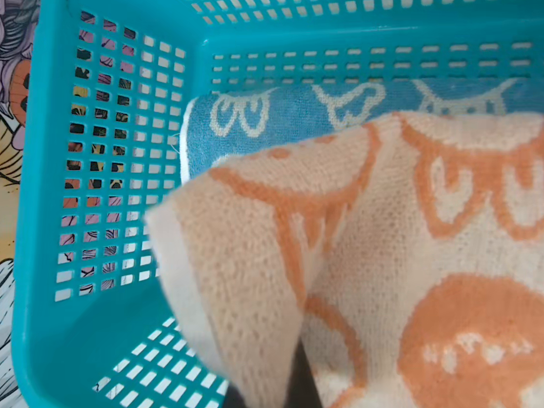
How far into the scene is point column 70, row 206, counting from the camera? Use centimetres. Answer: 20.2 centimetres
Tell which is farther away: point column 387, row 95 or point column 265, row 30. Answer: point column 265, row 30
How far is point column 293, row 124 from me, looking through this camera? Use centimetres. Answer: 18.3 centimetres
